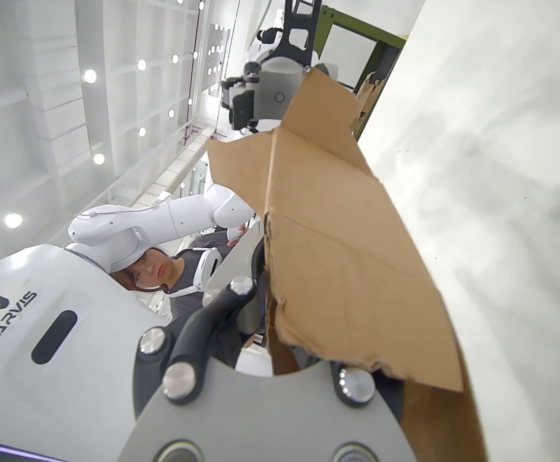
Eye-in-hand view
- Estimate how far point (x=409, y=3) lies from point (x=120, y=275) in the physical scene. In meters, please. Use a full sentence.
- The segment joining point (x=120, y=275) and point (x=409, y=3) has a length of 2.544 m.
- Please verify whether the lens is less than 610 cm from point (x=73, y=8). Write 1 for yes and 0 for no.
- 1
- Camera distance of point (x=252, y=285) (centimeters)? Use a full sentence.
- From the viewpoint of this photo, point (x=252, y=285) is 8.4 cm away.
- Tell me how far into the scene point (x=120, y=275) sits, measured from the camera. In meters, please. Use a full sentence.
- The z-distance from the camera to point (x=120, y=275) is 0.770 m.
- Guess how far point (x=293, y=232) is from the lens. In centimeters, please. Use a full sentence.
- The distance between the lens and point (x=293, y=232) is 8.6 cm.
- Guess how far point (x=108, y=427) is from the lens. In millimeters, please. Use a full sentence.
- Relative to the camera, point (x=108, y=427) sits at a depth of 290 mm.
